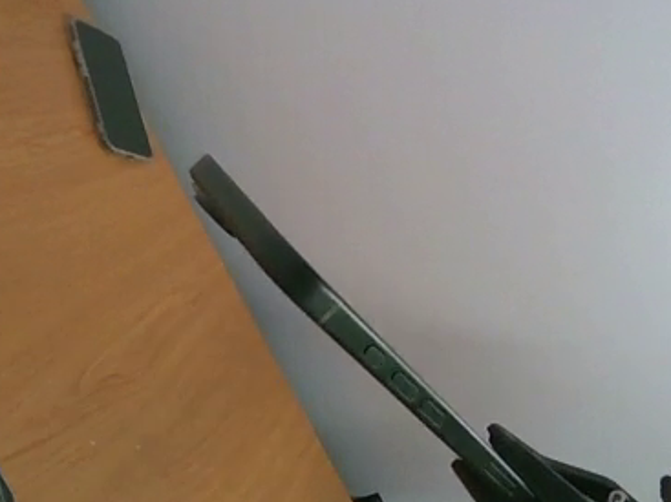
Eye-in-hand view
Query: Pixel column 200, row 437 is how far from the camera (inches)?
Result: 24.5 inches
Query: How far is pixel column 503, row 241 located from the phone at column 342, row 325 (inches)?
Result: 25.5 inches
Query: please estimate depth for the phone at column 342, row 325
Report lengths in inches.
Result: 5.9 inches
Query: Which is nearer to the camera, would you say: pixel column 22, row 309 or pixel column 368, row 156?
Result: pixel column 22, row 309
Query: how about pixel column 450, row 344, is it farther than 20 inches from the camera
Result: yes
Query: From this vantage point, how far off is pixel column 503, row 241 (inches)?
Result: 30.4 inches
Query: Depth estimate for pixel column 483, row 44, please. Report lengths in inches.
Result: 28.5 inches
Query: Pixel column 534, row 159 is less than 60 inches from camera, true?
Result: yes
